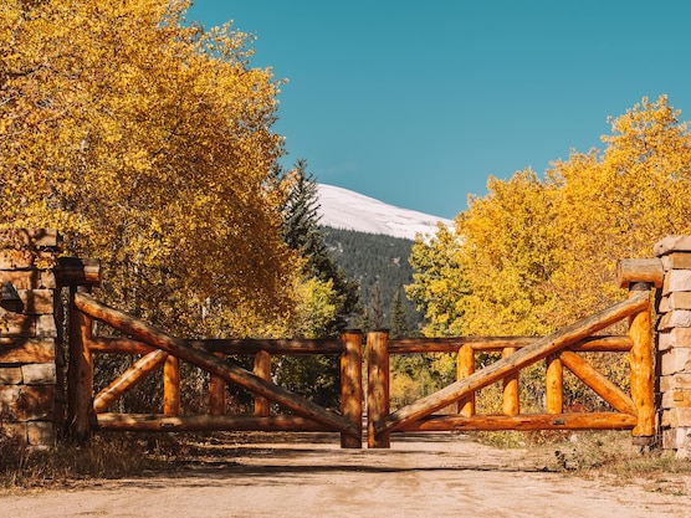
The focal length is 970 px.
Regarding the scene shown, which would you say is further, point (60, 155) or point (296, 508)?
point (60, 155)

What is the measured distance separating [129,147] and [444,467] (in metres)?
8.94

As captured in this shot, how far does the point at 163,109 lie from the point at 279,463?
26.5 feet

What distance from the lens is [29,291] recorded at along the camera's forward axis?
11.7m

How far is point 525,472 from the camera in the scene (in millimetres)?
12576

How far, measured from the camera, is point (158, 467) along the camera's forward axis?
12.6 m

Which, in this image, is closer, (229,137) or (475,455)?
(475,455)

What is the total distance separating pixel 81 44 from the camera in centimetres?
1782

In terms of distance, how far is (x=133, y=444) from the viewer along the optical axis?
575 inches

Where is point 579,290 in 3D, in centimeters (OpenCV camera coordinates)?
(597, 79, 2475)

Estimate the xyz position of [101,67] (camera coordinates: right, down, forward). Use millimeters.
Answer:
(-4564, -3577, 18241)

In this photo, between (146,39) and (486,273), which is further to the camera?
(486,273)

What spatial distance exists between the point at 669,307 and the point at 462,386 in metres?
2.81

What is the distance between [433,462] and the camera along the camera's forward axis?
625 inches

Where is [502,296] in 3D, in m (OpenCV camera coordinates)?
(5.26, 1.25, 32.50)

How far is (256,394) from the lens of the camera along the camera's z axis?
41.0 ft

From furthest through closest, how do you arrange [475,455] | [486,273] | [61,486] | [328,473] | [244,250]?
1. [486,273]
2. [244,250]
3. [475,455]
4. [328,473]
5. [61,486]

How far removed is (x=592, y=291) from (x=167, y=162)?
34.4ft

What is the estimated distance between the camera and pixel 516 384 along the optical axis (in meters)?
12.6

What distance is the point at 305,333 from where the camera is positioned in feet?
155

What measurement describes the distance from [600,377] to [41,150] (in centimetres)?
863

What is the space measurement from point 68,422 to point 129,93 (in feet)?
26.3

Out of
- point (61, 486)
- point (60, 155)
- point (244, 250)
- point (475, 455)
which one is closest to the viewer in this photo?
point (61, 486)
